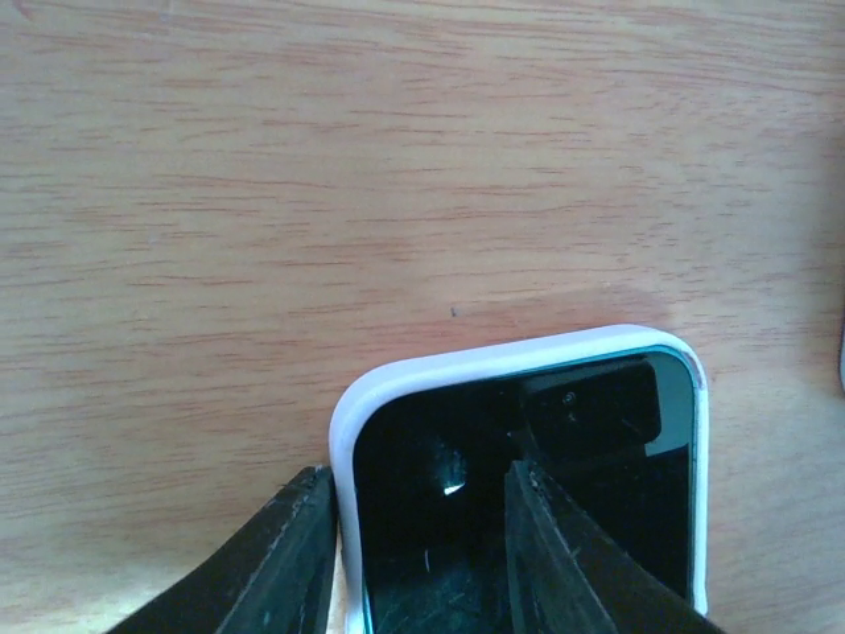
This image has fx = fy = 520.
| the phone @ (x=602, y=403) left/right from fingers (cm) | 3.4 right |
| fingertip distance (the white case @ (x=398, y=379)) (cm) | 2.4 |
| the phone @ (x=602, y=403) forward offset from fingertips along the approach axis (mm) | 9 |
